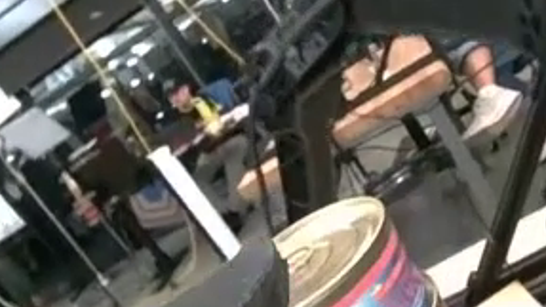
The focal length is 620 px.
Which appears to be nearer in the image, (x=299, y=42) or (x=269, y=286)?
(x=269, y=286)

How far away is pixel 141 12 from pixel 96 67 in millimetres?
541

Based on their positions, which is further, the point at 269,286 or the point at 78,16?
the point at 78,16

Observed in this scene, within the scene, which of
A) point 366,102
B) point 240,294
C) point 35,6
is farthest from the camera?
point 35,6

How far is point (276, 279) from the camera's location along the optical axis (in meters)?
0.092

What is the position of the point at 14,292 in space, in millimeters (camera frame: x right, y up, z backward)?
(-2037, -1111, -5220)

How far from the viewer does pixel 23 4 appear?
15.361 feet

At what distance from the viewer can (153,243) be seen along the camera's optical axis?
521.8cm

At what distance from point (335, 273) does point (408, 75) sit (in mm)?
1769

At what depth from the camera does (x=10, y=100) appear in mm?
4938

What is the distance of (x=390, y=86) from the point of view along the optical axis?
6.210 feet

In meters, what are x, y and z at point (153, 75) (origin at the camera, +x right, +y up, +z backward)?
(-0.875, 0.583, -4.790)

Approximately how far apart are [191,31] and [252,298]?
4.708m

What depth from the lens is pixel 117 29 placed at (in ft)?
15.441

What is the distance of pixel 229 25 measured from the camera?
4.641 m

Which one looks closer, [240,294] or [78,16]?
[240,294]

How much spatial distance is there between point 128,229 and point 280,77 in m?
4.851

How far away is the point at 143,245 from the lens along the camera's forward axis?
523.9cm

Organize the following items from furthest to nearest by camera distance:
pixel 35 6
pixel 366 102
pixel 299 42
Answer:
pixel 35 6 → pixel 366 102 → pixel 299 42

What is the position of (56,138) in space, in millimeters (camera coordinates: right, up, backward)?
(-1599, 112, -4882)

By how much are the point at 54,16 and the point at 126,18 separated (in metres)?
0.519

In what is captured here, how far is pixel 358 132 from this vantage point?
1923 mm

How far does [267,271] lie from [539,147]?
476 mm
